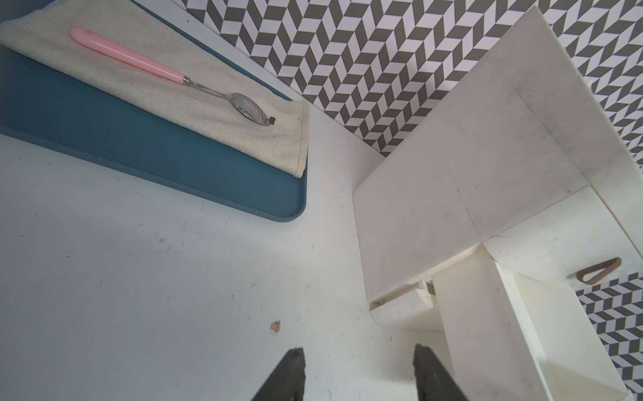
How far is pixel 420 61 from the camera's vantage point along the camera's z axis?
16.58 inches

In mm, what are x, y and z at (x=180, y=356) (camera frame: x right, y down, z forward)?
(-100, 106, 179)

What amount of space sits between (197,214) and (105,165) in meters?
0.076

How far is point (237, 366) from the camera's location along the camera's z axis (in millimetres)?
191

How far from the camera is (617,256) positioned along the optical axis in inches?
7.60

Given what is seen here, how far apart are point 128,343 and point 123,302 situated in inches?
1.04

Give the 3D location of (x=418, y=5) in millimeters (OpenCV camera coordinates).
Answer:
(149, -277, 369)

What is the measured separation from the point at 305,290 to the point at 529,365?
0.650ft

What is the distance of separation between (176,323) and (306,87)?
0.408m

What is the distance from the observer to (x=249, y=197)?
27.9cm

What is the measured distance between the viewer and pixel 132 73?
0.909 ft

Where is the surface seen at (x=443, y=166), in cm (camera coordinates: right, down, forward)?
(13.2, -3.4, 24.6)

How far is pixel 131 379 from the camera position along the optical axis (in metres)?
0.163

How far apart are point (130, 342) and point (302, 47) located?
429 millimetres

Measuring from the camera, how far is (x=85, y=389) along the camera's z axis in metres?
0.152

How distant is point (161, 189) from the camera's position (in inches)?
9.45

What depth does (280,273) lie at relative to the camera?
0.252 m

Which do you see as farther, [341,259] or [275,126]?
[275,126]

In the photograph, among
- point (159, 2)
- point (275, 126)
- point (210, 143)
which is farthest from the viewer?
point (159, 2)

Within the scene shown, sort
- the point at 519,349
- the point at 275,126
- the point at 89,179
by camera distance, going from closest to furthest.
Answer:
the point at 519,349 → the point at 89,179 → the point at 275,126

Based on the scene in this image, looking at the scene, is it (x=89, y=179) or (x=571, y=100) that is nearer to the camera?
(x=571, y=100)

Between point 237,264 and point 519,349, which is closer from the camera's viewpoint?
point 519,349

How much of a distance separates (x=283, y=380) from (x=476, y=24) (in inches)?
20.03
